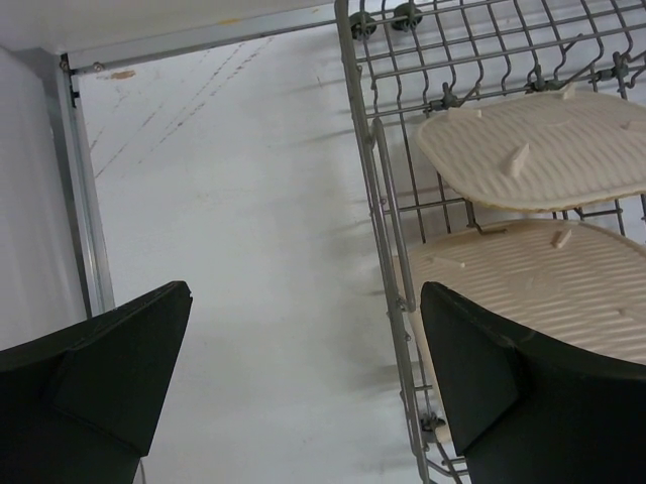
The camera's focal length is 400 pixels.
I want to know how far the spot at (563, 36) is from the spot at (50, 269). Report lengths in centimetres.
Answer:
Somewhere around 67.0 cm.
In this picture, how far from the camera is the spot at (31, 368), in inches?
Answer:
Approximately 2.7 in.
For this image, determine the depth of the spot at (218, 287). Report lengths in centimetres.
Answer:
Estimated at 46.7 cm.
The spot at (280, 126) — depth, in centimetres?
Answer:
I'd say 46.9 cm.
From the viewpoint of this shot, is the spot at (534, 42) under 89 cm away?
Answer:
Yep
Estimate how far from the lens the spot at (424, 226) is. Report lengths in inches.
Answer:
Its depth is about 18.1 in.
